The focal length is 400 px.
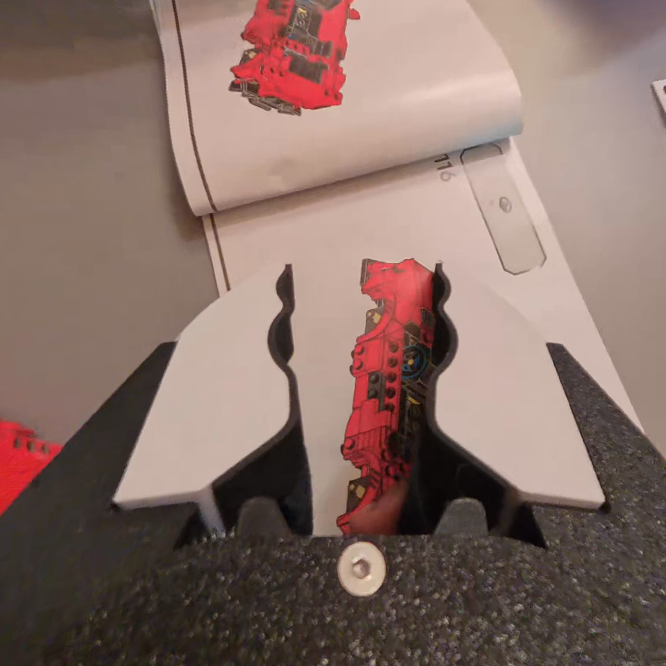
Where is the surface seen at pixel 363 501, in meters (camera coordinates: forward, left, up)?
(0.132, -0.011, -0.052)

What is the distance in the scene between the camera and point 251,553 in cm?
5.6

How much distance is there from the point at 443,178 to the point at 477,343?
0.09 m

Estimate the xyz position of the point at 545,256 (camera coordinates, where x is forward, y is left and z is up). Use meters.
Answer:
(0.140, -0.080, 0.029)

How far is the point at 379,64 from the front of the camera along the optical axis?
15.1cm

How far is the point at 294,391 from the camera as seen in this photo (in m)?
0.08

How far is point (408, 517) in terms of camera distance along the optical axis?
0.424 feet

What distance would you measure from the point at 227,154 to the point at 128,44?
0.08 meters

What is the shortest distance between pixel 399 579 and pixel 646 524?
38 millimetres

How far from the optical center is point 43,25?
175mm

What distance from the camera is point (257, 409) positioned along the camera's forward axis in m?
0.08

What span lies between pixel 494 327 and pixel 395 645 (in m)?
0.07

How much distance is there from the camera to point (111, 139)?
0.16m

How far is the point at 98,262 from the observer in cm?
15.4

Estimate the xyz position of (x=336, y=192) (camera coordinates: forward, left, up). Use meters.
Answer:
(0.151, -0.002, 0.055)

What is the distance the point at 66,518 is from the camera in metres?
0.07
